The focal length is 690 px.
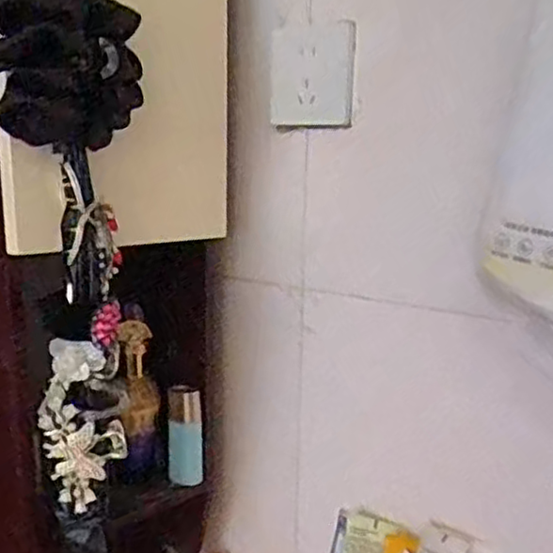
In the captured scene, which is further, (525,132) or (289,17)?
(289,17)

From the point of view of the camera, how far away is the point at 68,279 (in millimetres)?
529

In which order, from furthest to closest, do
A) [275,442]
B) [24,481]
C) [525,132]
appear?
[275,442]
[24,481]
[525,132]

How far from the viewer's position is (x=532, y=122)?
1.442 feet

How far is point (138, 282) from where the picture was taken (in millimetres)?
682

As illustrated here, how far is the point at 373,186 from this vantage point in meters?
0.593

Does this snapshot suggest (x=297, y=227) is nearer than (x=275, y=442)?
Yes

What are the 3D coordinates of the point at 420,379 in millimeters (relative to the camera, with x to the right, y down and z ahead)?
(133, 94, 623)

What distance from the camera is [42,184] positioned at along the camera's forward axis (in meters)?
0.523

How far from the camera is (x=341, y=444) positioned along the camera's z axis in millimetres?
700

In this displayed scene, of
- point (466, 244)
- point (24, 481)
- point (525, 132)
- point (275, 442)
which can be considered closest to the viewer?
point (525, 132)

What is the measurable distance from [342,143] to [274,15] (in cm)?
13.9

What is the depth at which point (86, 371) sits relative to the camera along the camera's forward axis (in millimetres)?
531

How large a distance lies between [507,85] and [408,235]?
15.2 cm

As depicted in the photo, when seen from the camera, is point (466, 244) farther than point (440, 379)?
No

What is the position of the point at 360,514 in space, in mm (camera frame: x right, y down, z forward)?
(83, 235, 659)

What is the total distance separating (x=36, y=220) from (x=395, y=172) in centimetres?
28.4

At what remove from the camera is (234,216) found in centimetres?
71.2

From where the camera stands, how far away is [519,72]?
43.8cm

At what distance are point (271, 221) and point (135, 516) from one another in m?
0.330

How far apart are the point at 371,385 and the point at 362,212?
0.560ft

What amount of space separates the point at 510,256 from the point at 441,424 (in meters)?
0.232

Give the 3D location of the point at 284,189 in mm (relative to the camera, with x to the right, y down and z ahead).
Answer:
(8, -82, 669)
